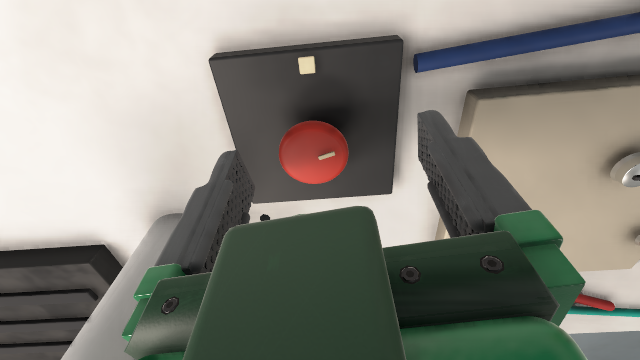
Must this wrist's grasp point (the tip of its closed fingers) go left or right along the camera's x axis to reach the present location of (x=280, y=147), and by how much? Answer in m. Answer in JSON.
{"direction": "left", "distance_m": 0.030}

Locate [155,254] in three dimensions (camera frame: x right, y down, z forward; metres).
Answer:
(-0.132, 0.060, 0.230)

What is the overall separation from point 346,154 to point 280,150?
4.2 cm

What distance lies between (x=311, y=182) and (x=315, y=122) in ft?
0.141

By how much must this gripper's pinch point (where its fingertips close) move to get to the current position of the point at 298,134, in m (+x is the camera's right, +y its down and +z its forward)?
(-0.018, -0.013, 0.018)

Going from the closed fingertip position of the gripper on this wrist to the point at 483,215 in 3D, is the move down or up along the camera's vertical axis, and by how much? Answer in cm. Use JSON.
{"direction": "down", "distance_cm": 2.5}

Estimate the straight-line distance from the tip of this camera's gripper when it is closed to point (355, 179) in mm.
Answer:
78

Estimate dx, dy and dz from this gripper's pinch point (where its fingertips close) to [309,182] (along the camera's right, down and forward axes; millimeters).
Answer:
(-12, 16, 40)

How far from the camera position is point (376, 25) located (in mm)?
177

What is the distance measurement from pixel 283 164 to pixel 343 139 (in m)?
0.043

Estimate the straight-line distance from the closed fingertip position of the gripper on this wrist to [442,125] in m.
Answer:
0.059

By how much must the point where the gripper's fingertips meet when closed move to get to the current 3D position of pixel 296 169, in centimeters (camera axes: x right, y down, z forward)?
(-2.0, 0.8, 3.3)

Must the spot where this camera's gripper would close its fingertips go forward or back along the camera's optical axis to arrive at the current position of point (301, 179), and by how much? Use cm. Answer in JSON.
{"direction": "forward", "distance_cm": 3.8}

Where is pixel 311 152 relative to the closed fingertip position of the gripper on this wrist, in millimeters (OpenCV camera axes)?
(-10, -3, 25)

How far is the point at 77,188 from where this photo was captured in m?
0.254

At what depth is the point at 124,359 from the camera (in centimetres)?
17.1

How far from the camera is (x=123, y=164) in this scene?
0.239m

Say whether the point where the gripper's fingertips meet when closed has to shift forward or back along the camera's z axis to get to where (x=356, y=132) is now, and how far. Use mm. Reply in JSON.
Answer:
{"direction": "forward", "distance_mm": 48}

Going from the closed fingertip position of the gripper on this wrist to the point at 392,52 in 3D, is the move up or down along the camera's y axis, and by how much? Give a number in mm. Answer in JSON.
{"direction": "up", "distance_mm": 63}

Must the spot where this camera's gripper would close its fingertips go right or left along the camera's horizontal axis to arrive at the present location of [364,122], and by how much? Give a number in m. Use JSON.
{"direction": "right", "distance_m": 0.026}
